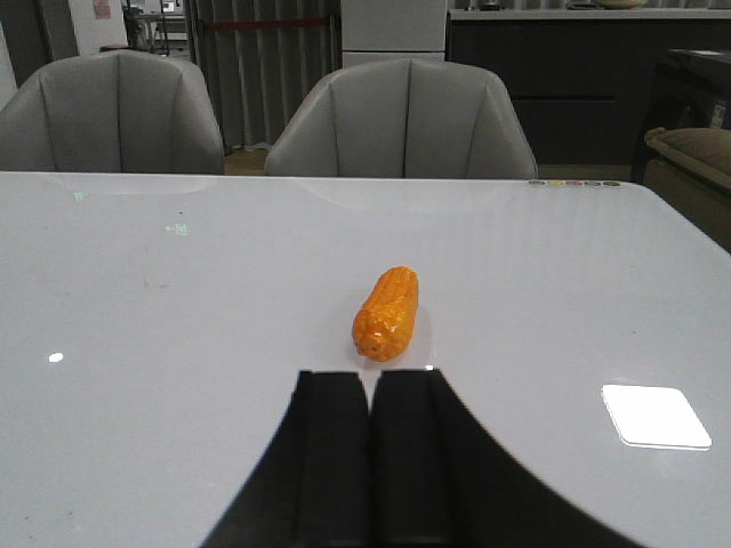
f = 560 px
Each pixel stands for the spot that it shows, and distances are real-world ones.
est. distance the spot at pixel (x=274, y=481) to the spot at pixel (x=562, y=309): 48 centimetres
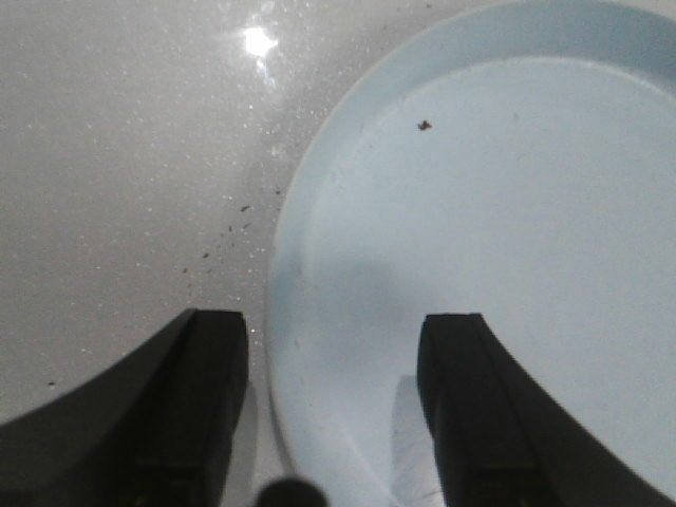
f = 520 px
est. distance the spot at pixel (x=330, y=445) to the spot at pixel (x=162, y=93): 12 centimetres
